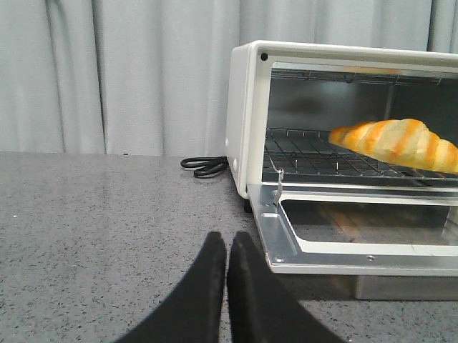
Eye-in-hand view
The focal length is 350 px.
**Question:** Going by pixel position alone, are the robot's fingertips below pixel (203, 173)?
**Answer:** yes

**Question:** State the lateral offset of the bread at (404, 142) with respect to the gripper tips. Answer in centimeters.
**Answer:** right: 20.3

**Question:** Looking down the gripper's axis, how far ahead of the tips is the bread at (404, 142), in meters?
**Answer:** 0.283

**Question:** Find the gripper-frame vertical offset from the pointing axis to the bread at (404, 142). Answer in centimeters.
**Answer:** down: 5.4

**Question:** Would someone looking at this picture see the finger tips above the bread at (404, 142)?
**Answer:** no

